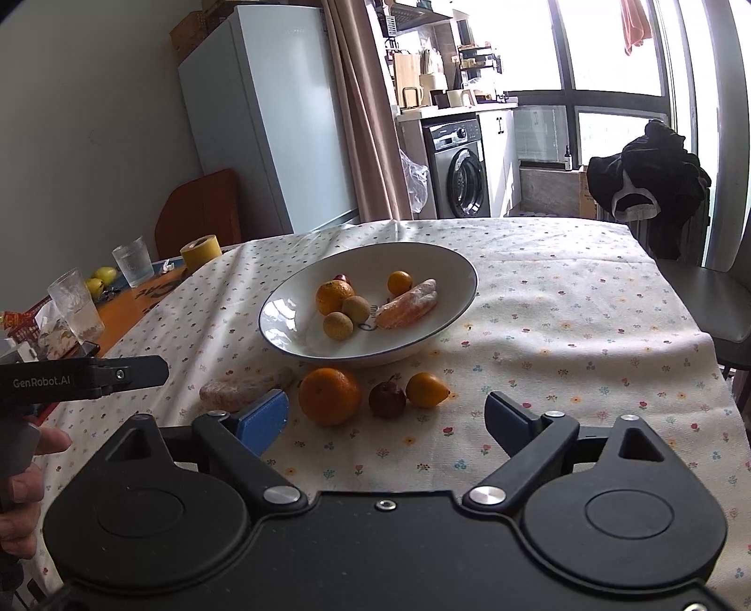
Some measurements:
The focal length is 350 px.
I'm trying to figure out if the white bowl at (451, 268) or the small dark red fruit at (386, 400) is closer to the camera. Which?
the small dark red fruit
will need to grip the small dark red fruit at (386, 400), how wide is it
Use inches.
1.0 in
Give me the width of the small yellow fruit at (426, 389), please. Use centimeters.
2.7 cm
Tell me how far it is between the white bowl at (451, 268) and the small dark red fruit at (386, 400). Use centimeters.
16.5 cm
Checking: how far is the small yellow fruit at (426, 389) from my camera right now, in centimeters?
23.0 cm
